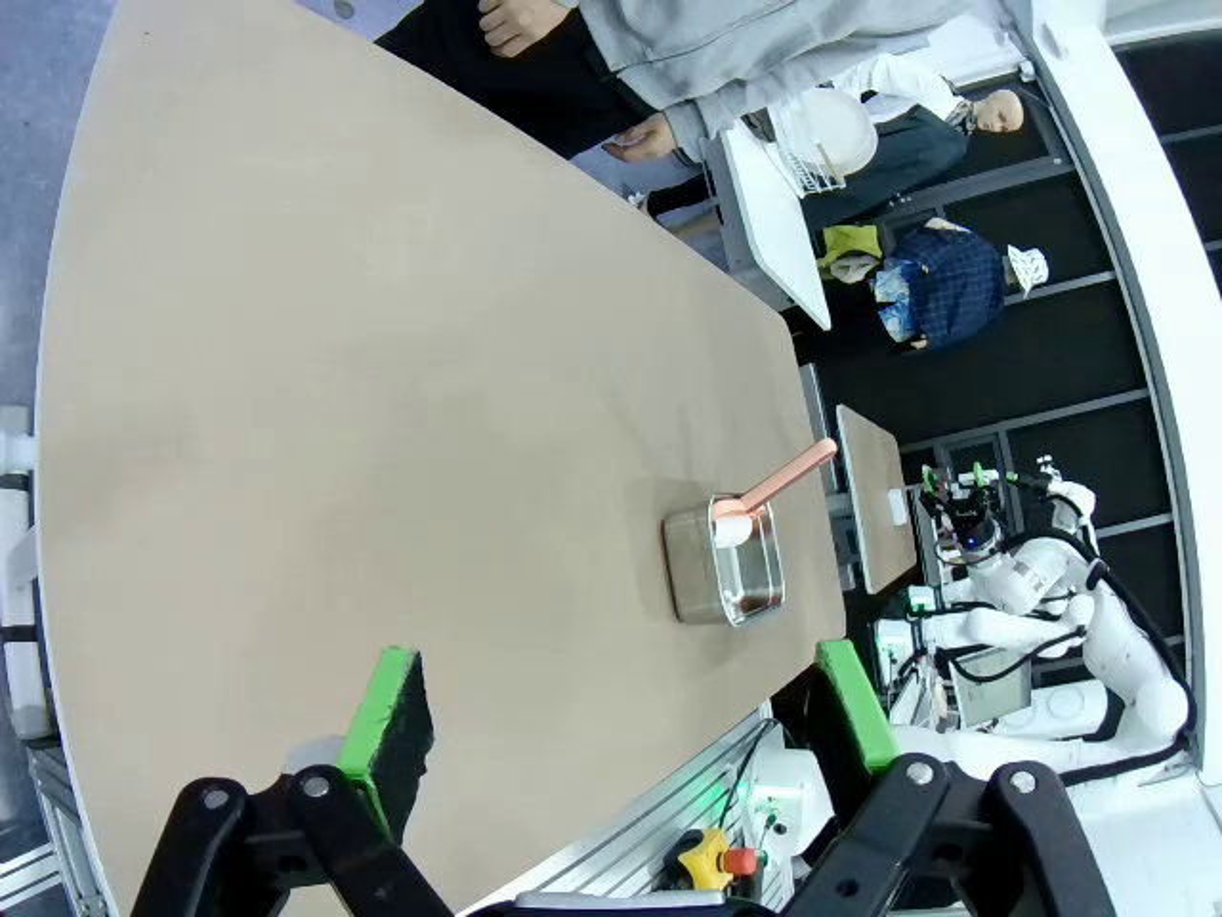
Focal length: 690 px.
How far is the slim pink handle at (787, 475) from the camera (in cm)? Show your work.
Actual span ≈ 11.0 cm
Edges: (743, 505), (835, 443)
Span in pixels = √((835 − 743)² + (505 − 443)²) = 111 px
Distance = focal length × actual span ÷ span in pixels = 690 × 11.0 ÷ 111 = 68.4 cm
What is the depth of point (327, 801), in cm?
8.9
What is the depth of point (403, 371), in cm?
41.4
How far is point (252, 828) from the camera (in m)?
0.09
